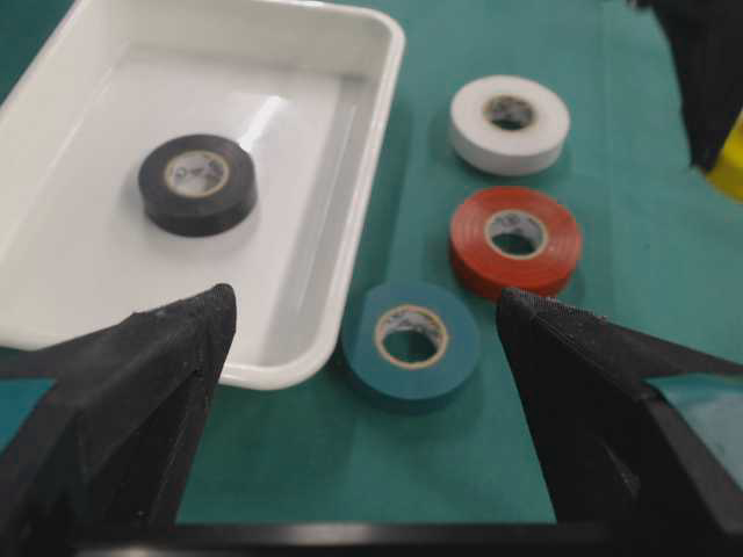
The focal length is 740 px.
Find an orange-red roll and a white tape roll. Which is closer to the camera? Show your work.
Orange-red roll: at (527, 214), depth ≈ 42.2 cm
White tape roll: at (509, 122), depth ≈ 48.7 cm
Comparison: 42.2 < 48.7
Closer: orange-red roll
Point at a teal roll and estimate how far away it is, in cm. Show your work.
Position in the image: (403, 383)
Opposite edges: (343, 347), (478, 347)
Span in the image = 478 - 343 = 135 px
Physical span ≈ 6.7 cm
Depth = focal length · physical span / span in the image = 740 · 6.7 / 135 = 36.7 cm
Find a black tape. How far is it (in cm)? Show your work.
Position in the image: (197, 180)
Opposite edges: (141, 189), (254, 181)
Span in the image = √((254 - 141)² + (189 - 181)²) = 113 px
Physical span ≈ 6.3 cm
Depth = focal length · physical span / span in the image = 740 · 6.3 / 113 = 41.3 cm
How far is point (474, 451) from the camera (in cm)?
35.5
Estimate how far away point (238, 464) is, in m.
0.347
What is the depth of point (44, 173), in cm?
44.7
